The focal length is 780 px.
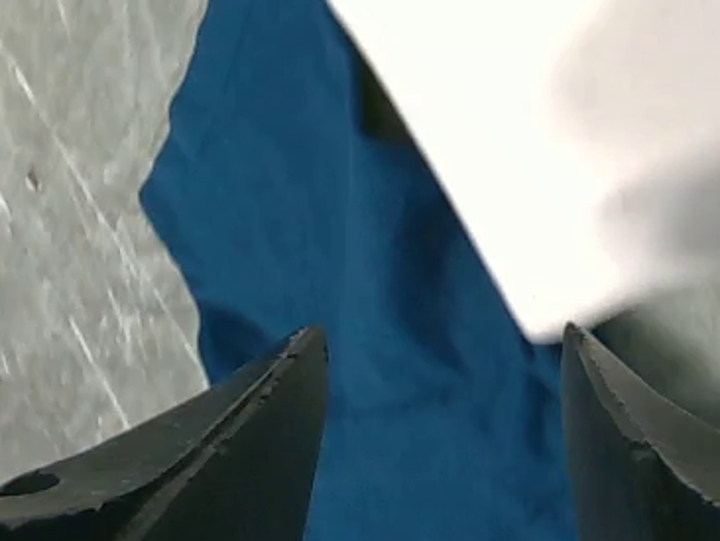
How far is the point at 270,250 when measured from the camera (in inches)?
13.27

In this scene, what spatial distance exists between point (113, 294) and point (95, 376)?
75 mm

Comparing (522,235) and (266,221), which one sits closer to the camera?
(522,235)

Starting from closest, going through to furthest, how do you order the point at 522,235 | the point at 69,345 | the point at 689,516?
the point at 689,516 < the point at 522,235 < the point at 69,345

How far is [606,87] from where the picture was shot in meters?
0.17

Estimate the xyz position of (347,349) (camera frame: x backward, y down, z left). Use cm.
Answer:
(-31.5, 3.1, 0.4)

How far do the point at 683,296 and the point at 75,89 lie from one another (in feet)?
1.10

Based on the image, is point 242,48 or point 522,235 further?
point 242,48

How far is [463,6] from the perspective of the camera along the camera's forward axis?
18.9 cm

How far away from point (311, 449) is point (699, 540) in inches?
3.57

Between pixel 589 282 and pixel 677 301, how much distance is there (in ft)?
0.11

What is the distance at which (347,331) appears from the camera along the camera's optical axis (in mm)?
311

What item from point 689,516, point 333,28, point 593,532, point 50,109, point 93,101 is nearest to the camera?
point 689,516

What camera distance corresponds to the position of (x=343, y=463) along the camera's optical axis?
0.34 metres

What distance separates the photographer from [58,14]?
1.357ft

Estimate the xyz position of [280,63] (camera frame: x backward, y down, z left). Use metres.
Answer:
(-0.297, -0.078, 0.029)

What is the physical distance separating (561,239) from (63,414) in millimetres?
453

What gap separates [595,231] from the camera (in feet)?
0.62

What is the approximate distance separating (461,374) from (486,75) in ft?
0.39

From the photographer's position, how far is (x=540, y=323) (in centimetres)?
21.2

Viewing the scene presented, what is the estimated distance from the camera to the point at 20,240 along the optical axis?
528mm

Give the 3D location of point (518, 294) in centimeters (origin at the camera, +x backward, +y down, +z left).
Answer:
(-21.4, 0.7, -4.5)
